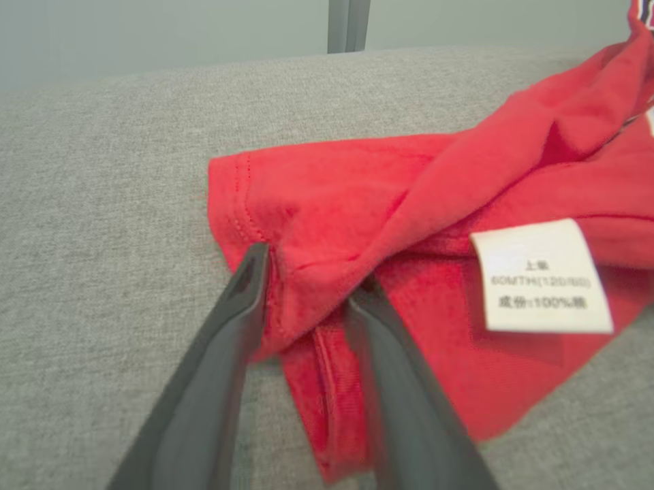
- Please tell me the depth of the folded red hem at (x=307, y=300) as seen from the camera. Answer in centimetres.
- Roughly 8.7 cm.
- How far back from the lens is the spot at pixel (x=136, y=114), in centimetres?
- Roughly 18.4 cm.
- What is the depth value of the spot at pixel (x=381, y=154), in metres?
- Roughly 0.134 m.
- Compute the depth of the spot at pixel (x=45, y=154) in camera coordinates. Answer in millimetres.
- Roughly 156 mm.
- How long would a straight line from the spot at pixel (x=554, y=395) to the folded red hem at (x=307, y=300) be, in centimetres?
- Roughly 7.6 cm.
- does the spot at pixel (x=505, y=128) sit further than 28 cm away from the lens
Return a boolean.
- False
